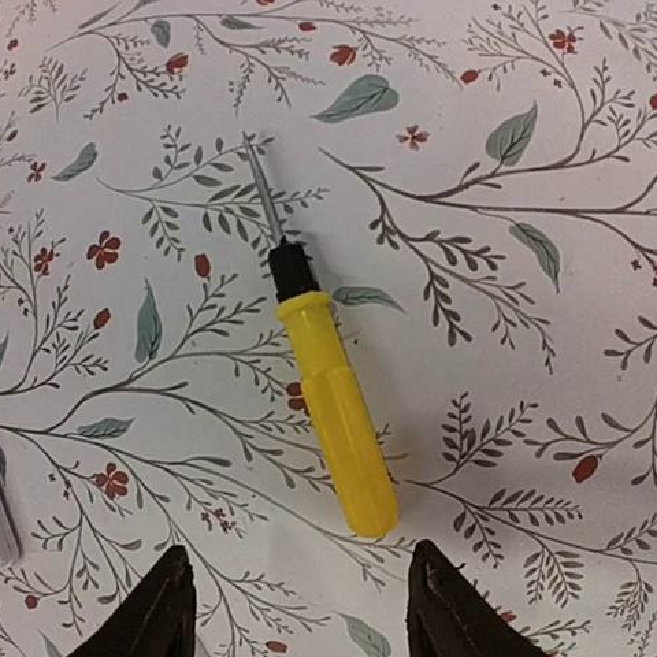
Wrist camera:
The straight-line distance between the gripper tips and the screwdriver at (333, 393) is 2.3 in.
